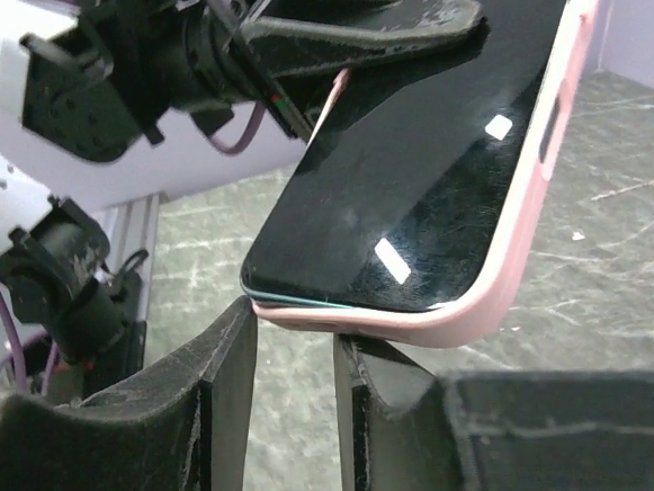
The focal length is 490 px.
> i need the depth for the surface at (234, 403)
10 cm
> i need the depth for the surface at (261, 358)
43 cm
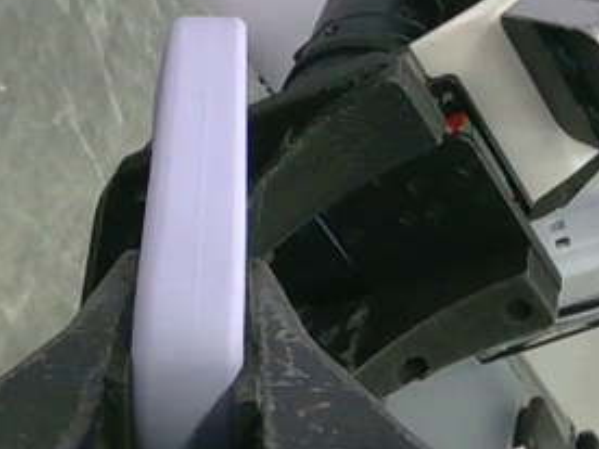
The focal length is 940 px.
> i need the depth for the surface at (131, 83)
64 cm
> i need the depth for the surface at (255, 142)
24 cm
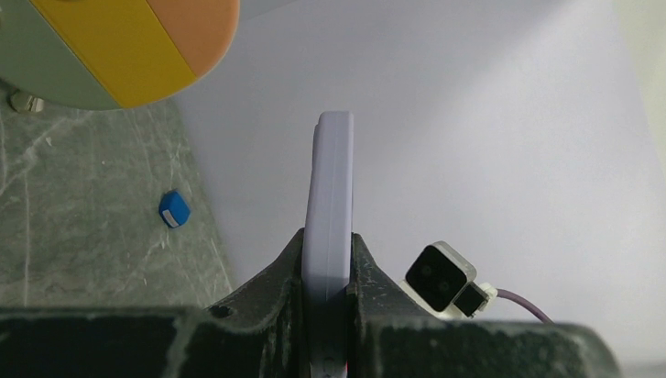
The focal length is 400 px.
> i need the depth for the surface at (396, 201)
77 cm
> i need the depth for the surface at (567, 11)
75 cm
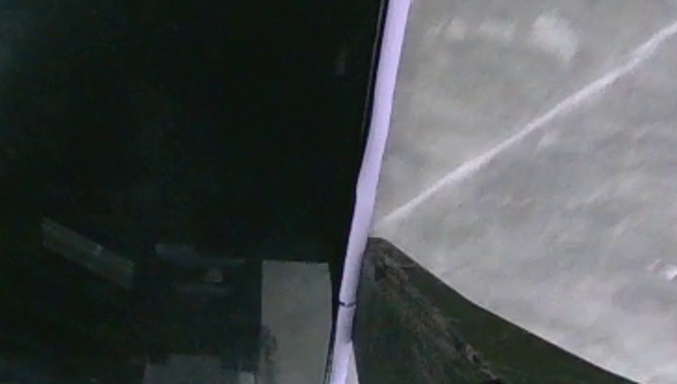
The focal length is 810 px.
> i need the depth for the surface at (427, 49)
14 cm
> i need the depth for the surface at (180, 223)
14 cm
